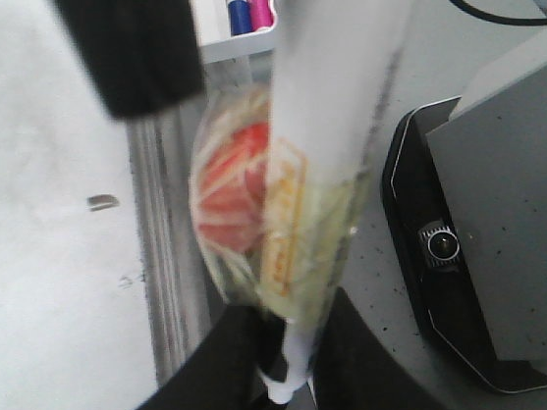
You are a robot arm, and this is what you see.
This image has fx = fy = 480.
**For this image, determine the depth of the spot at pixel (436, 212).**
About 86.9 centimeters from the camera.

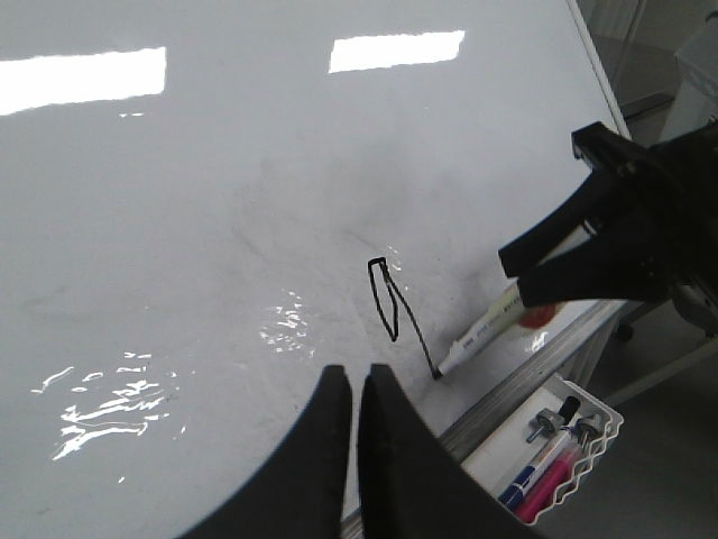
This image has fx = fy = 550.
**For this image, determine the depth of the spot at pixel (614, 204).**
About 28.9 centimeters from the camera.

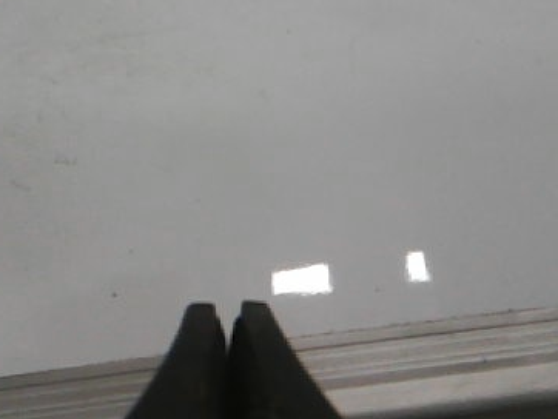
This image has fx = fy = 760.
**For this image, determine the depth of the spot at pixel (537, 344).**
About 18.5 centimeters from the camera.

